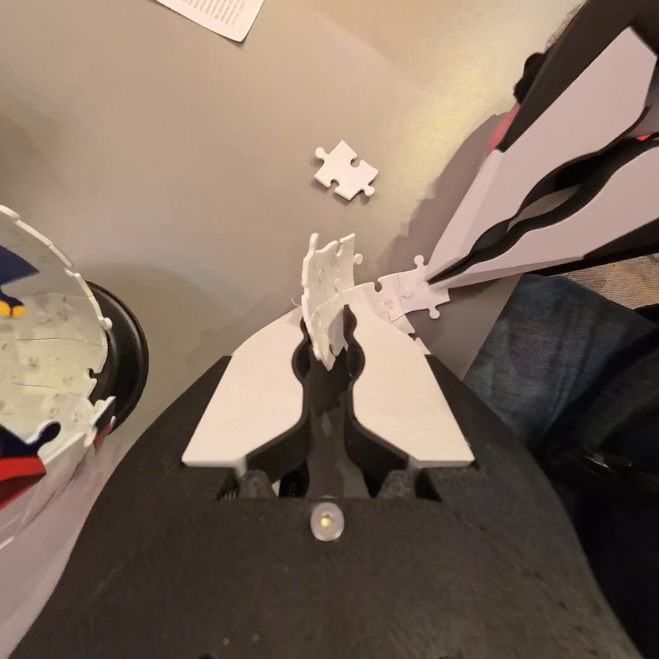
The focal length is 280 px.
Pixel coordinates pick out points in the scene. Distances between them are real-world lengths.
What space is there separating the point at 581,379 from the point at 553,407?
0.101ft

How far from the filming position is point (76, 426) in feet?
0.433

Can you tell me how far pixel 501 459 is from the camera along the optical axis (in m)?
0.063

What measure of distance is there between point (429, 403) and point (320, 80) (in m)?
0.197

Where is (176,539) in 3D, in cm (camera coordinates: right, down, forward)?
(-2.6, 3.6, 4.7)

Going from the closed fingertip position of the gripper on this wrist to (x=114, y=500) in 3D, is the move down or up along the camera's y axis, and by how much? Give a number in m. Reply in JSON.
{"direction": "down", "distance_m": 0.045}

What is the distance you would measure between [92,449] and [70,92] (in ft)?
0.622

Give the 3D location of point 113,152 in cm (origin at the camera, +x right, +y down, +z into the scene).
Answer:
(-11.9, -9.8, 15.3)

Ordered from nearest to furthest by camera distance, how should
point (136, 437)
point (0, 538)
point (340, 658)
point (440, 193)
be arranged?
point (340, 658) < point (0, 538) < point (136, 437) < point (440, 193)

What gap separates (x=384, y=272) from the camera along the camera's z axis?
16.7 centimetres

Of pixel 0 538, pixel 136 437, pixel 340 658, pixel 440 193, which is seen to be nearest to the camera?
pixel 340 658

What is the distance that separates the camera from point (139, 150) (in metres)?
0.154

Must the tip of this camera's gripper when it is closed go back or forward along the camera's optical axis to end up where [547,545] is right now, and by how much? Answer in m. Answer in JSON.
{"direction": "back", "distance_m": 0.093}

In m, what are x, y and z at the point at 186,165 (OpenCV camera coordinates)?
(-0.081, -0.093, 0.157)

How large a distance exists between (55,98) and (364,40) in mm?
180

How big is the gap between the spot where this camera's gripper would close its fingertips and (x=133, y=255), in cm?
11.2

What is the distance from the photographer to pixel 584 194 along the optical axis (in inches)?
4.49

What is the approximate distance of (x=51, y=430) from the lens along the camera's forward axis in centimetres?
7.3

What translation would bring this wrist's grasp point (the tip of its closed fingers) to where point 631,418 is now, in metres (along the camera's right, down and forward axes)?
(0.163, 0.059, 0.007)

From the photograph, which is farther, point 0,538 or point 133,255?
point 133,255

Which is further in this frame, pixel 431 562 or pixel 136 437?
pixel 136 437

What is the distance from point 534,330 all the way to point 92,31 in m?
0.346

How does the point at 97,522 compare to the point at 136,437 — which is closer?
the point at 97,522

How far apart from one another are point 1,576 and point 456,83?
377 mm

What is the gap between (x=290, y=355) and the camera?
9.5 centimetres

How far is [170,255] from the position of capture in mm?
154

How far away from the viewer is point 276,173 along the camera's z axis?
0.162 metres
